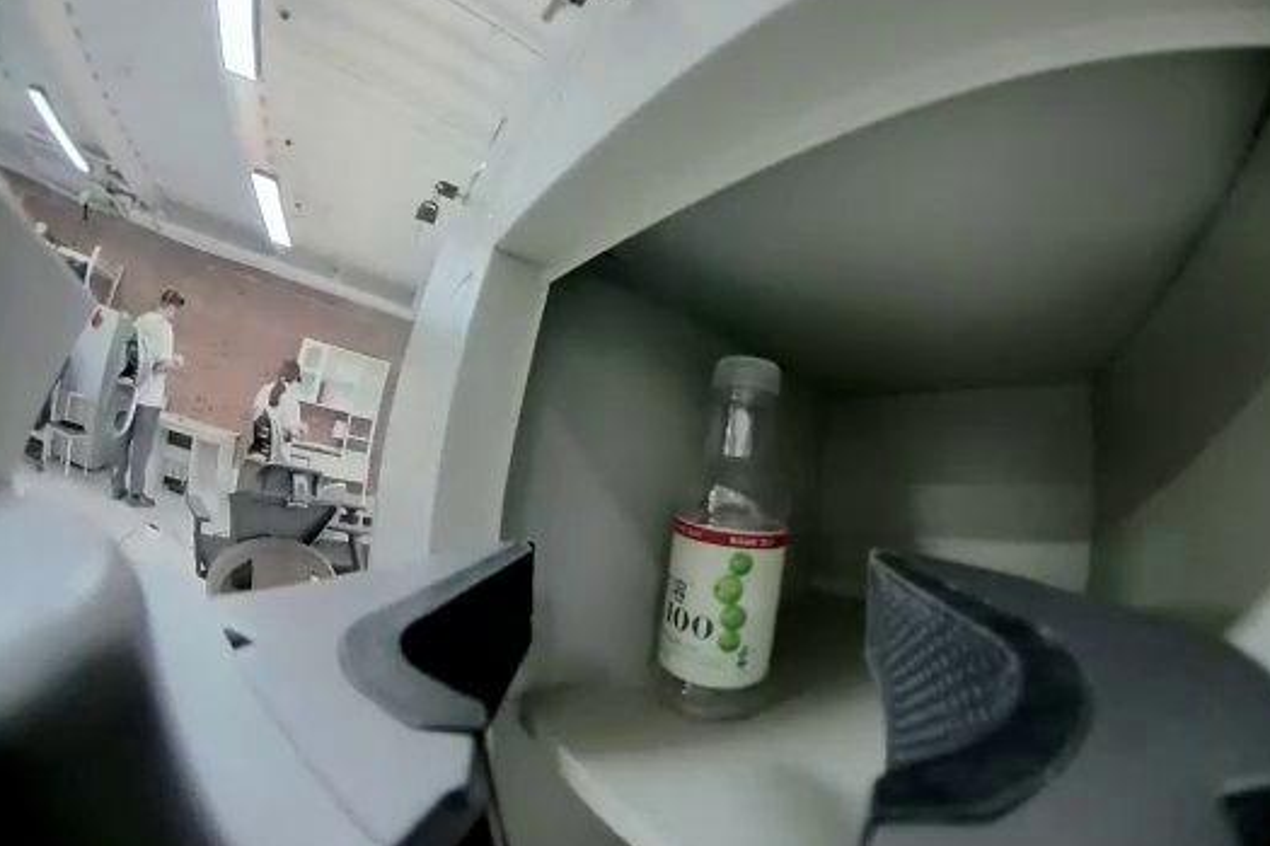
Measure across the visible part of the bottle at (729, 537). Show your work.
Real span ≈ 5.7 cm
Edge pixels: (674, 529), (784, 545)
Span in pixels = sqrt((784 - 674)^2 + (545 - 529)^2) = 111 px
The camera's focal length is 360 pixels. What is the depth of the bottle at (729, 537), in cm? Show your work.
Distance = focal length * real span / span in pixels = 360 * 5.7 / 111 = 18.5 cm
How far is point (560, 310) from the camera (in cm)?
18.6
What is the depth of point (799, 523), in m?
0.38
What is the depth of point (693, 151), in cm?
7.6
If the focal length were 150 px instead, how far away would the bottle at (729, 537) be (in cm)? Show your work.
Distance = focal length * real span / span in pixels = 150 * 5.7 / 111 = 7.7 cm
